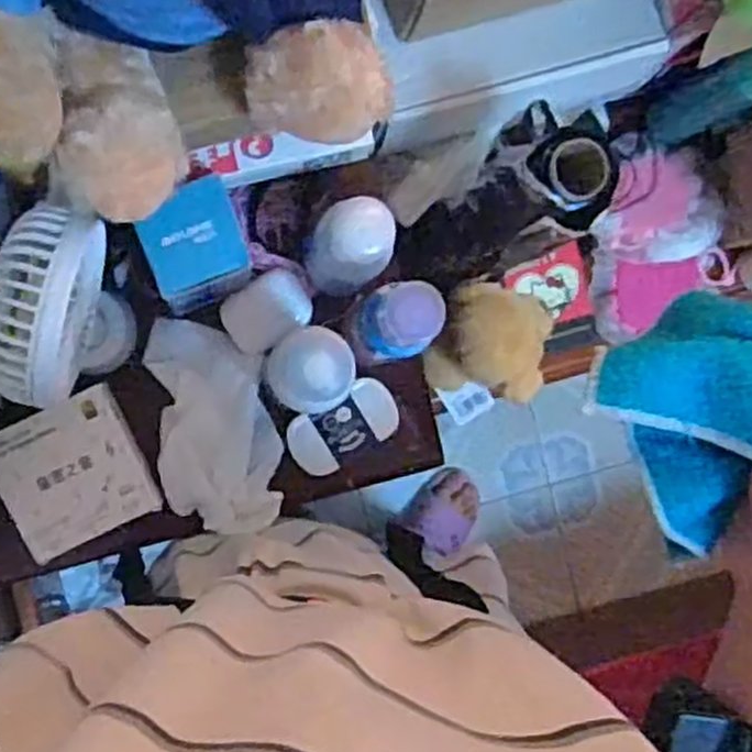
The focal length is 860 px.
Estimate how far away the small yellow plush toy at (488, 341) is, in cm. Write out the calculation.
Edge pixels: (425, 352), (545, 352)
Physical size ≈ 9.5 cm
Size in the image = 545 − 425 = 120 px
Distance from the camera = focal length × physical size / size in the image = 860 × 9.5 / 120 = 68.1 cm
